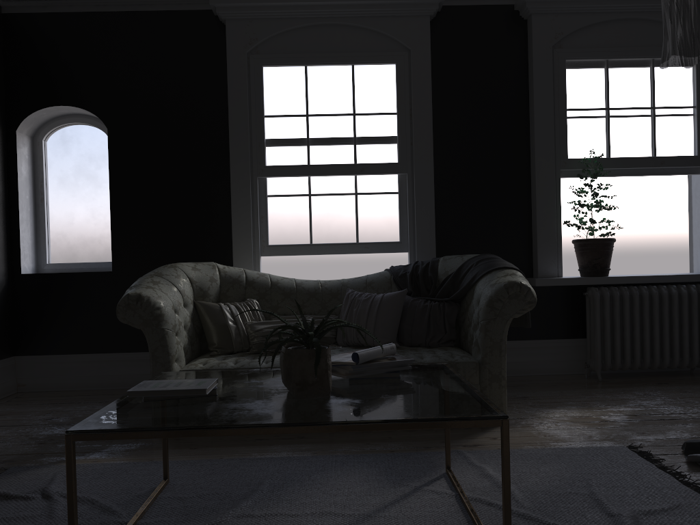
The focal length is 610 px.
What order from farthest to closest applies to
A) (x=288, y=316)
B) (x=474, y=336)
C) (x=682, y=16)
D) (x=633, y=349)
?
(x=633, y=349) > (x=288, y=316) > (x=474, y=336) > (x=682, y=16)

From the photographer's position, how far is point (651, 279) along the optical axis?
5.41 meters

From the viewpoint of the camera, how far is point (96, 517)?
264 cm

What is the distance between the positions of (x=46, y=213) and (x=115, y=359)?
1.61 meters

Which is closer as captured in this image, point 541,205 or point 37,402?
point 37,402

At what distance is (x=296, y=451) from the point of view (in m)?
3.53

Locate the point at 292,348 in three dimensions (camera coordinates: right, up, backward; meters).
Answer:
(-0.23, -0.30, -2.47)

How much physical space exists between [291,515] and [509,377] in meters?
3.48

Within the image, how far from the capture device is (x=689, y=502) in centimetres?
262

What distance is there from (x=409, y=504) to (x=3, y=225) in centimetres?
461

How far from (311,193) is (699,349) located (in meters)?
3.78

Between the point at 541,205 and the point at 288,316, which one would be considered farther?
the point at 541,205

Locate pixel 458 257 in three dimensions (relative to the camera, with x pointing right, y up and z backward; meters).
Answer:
(0.87, 0.14, -4.84)

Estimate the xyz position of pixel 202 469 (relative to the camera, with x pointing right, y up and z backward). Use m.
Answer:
(-0.79, -1.04, -3.23)

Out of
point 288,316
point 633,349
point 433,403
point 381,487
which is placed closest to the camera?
point 433,403

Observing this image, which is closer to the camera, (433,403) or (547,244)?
(433,403)

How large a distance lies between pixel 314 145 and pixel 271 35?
1.06 meters

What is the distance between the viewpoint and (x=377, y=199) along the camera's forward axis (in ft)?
18.4

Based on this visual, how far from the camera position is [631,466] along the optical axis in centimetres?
310

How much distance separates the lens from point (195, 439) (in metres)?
3.85

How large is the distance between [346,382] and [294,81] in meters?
3.68

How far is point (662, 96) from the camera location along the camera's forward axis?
5.61m

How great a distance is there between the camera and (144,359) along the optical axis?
220 inches
